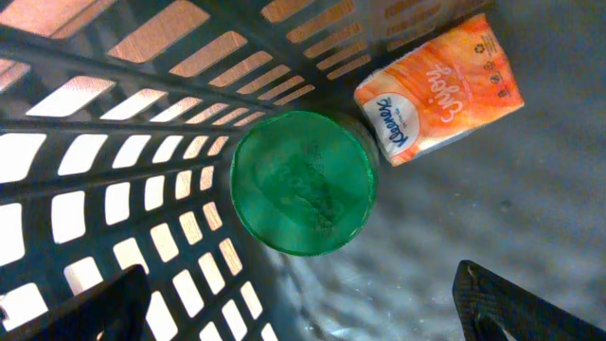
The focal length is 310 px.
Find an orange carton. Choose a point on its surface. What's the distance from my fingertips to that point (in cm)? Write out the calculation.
Where the fingertips would meet: at (300, 280), depth ≈ 9.5 cm
Orange carton: at (445, 90), depth ≈ 16.1 cm
Forward = object depth − fingertip depth = 16.1 − 9.5 = 6.6 cm
Right of the fingertips ≈ 7.5 cm
Down from the fingertips ≈ -7.6 cm
Distance = √(forward² + right² + down²) = √(6.6² + 7.5² + (-7.6)²) = 12.6 cm
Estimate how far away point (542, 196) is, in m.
0.18
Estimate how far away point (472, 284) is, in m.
0.08
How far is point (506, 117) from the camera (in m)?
0.18
